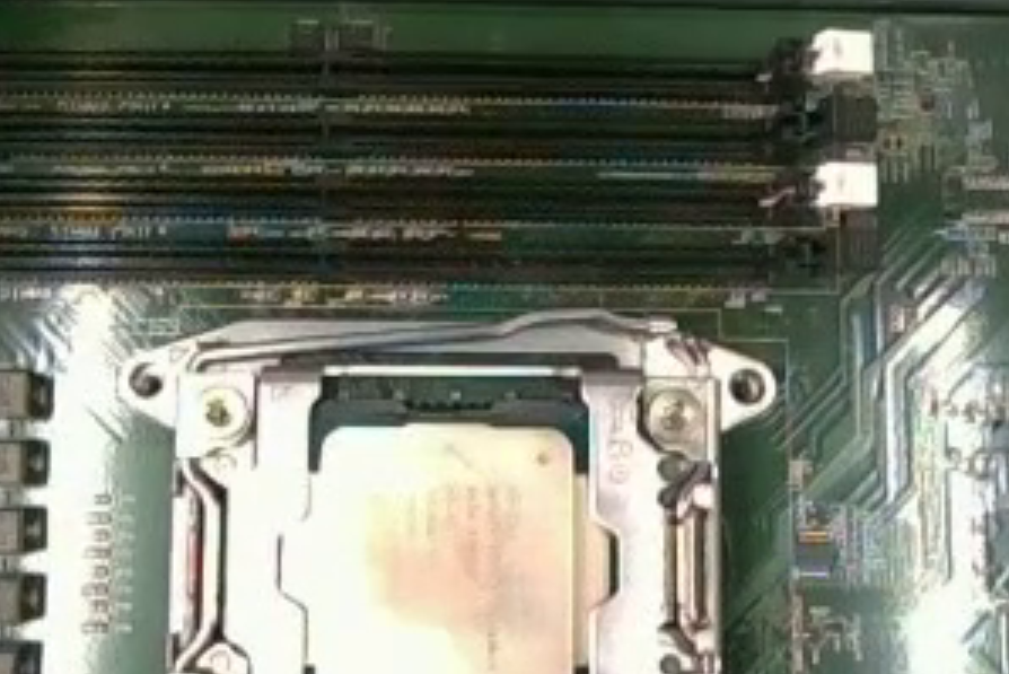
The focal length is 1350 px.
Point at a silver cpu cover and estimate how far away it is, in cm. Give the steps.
Location: (445, 530)
Edge pixels: (170, 571), (715, 561)
Size in pixels = sqrt((715 - 170)**2 + (571 - 561)**2) = 545 px
True size ~ 8.2 cm
Distance from the camera = focal length * true size / size in pixels = 1350 * 8.2 / 545 = 20.3 cm
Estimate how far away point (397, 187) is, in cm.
21.3
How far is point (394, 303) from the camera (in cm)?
21.2
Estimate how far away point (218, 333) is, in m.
0.211
